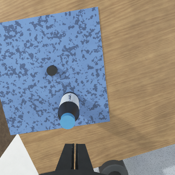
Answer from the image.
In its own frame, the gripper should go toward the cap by 0.065 metres left and 0.034 metres up.
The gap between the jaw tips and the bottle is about 0.196 metres.
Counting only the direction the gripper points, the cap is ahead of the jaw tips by 0.287 metres.
